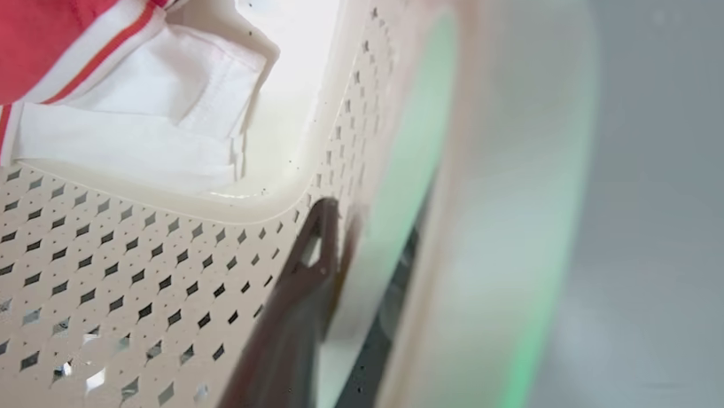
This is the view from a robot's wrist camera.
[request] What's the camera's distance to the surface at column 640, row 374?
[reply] approximately 51.6 cm
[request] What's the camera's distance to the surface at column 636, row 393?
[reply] approximately 53.3 cm
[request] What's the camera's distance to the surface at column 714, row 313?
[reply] approximately 45.8 cm
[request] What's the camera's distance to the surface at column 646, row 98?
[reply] approximately 35.9 cm
